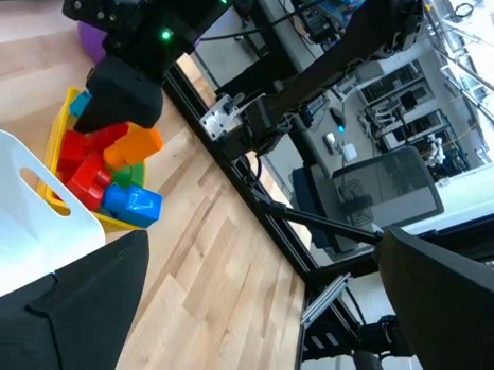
Query: How far laterally do the gripper fingers have to travel to be aligned with the blue block at pixel (x=134, y=204) (centimeters)? Format: JSON Count right as positive.
Result: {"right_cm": -11.2}
Query: What forward distance along the gripper's pointing direction separates the fingertips from the blue block at pixel (x=134, y=204) (centimeters)? Format: JSON
Result: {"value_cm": 22.9}
